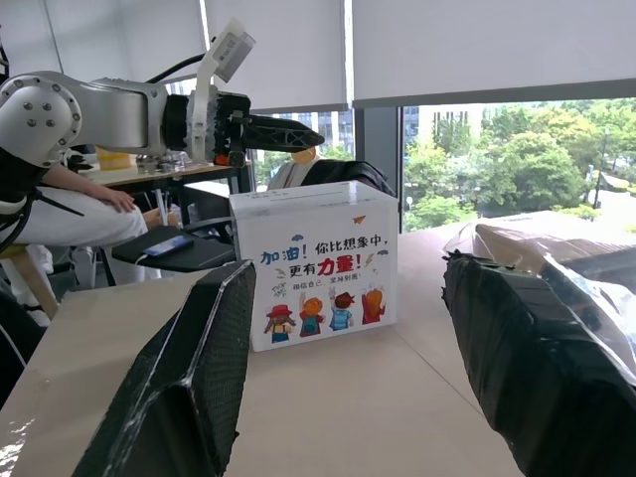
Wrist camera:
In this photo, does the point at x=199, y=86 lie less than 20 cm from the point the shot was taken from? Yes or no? No.
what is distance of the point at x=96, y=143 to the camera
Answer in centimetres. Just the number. 32.3
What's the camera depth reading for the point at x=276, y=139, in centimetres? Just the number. 37.6
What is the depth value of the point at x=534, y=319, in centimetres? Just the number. 6.6
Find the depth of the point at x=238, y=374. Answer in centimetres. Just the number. 8.1
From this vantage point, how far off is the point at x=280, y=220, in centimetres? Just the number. 32.8
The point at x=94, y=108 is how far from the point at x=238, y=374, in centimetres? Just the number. 30.5
